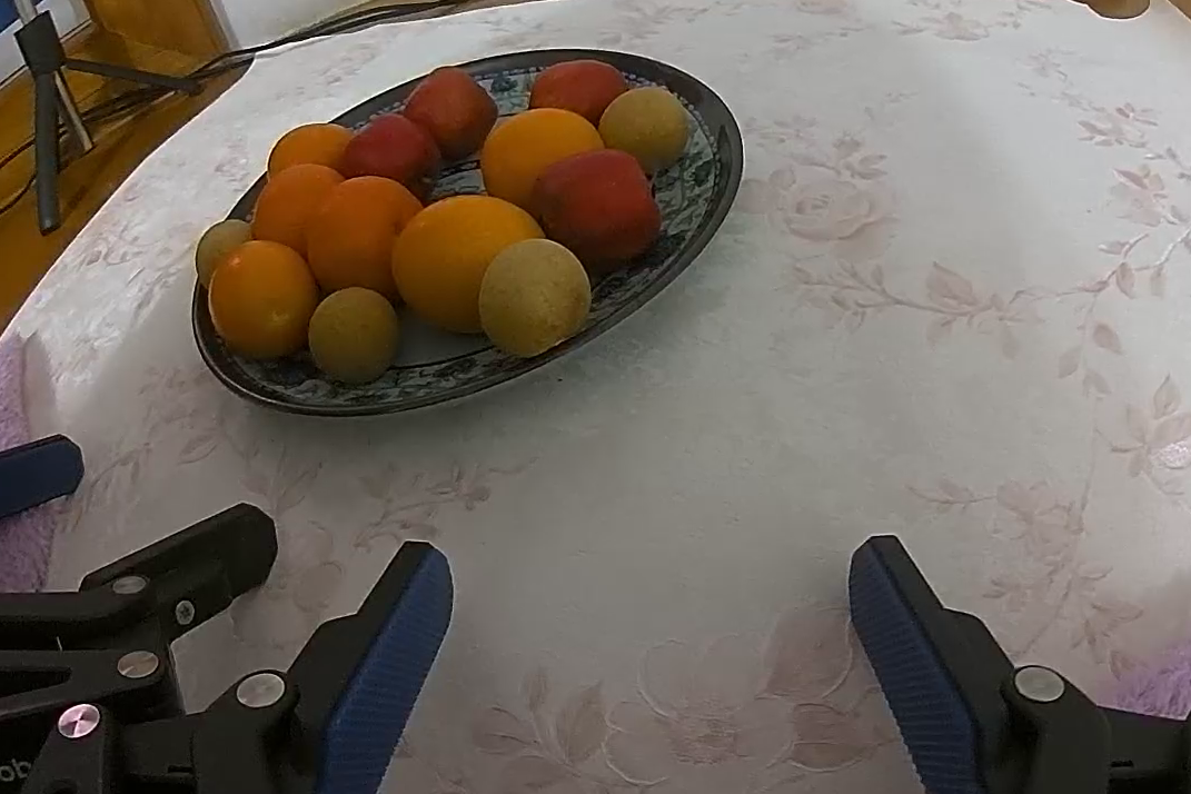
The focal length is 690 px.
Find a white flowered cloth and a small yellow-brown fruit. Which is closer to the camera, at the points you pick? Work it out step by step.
White flowered cloth: at (1031, 299), depth ≈ 16.0 cm
Small yellow-brown fruit: at (537, 289), depth ≈ 13.6 cm
Comparison: 13.6 < 16.0
Closer: small yellow-brown fruit
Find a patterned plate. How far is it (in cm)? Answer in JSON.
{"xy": [438, 364], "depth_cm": 16.4}
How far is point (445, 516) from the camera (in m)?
0.144
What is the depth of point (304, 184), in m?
0.177
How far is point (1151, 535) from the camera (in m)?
0.115
